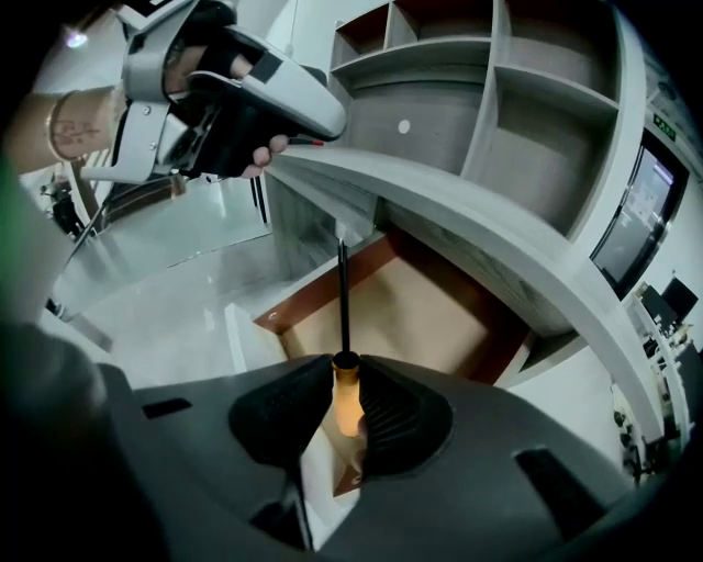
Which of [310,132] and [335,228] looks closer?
[310,132]

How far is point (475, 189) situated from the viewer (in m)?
0.187

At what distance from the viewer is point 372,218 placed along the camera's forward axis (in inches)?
7.14

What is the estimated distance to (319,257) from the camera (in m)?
0.767

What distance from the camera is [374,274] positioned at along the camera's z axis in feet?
0.746

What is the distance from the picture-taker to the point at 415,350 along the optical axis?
0.165 meters

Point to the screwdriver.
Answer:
(342, 313)

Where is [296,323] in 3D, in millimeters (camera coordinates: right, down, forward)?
(-70, 62, 208)

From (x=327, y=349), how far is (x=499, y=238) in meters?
0.188

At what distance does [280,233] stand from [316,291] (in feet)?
2.238

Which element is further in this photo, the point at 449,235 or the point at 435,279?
the point at 435,279

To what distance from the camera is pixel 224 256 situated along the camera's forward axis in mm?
745

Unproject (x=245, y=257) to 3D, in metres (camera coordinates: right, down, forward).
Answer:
(-0.567, -0.104, 0.819)

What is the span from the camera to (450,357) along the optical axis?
5.96 inches

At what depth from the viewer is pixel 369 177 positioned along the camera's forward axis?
106 millimetres

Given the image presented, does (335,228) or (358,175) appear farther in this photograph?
(335,228)

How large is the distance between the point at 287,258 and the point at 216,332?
0.562 meters

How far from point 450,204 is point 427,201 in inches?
0.50

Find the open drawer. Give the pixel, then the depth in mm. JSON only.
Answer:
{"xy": [424, 313], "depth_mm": 185}
